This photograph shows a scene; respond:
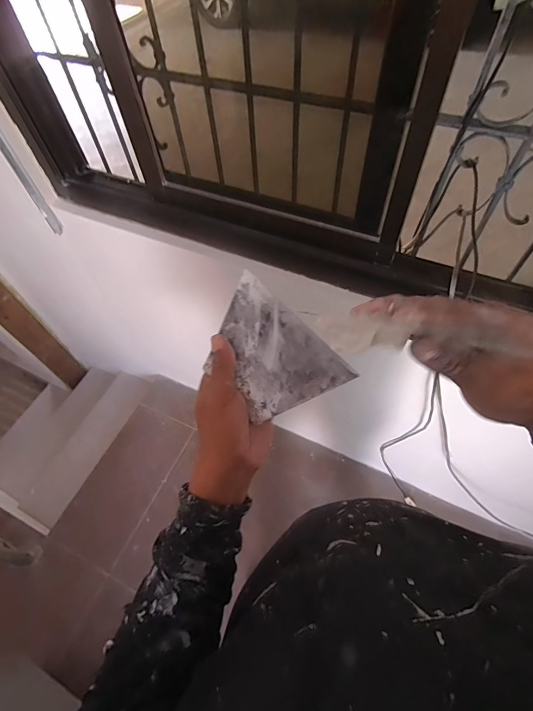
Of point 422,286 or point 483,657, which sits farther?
point 422,286

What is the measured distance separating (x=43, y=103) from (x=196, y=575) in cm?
109.1

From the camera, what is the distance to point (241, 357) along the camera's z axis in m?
0.356

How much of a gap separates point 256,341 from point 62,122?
0.965 metres

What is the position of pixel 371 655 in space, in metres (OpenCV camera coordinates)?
(0.052, 0.148, 0.179)

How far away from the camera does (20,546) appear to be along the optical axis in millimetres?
1502

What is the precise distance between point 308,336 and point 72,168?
0.996 meters

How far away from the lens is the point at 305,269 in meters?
0.843

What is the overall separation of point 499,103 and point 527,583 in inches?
28.00

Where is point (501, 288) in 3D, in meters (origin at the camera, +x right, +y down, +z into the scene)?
(0.467, -0.133, 0.724)

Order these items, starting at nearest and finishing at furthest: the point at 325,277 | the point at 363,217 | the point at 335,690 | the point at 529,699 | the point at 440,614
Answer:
the point at 529,699 < the point at 335,690 < the point at 440,614 < the point at 363,217 < the point at 325,277

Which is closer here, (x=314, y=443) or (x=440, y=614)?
(x=440, y=614)

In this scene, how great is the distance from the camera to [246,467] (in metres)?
0.340

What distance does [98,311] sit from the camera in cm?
167.3

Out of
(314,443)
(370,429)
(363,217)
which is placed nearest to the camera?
(363,217)

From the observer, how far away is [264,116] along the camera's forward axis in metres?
0.797

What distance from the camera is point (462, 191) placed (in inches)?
29.06

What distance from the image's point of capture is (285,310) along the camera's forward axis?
351mm

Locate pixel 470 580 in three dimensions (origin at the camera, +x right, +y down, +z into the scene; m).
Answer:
(0.131, 0.144, 0.235)

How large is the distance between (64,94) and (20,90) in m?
0.230

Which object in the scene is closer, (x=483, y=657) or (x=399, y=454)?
(x=483, y=657)

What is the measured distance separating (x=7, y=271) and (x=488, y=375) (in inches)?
82.73

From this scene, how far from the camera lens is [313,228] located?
2.469ft
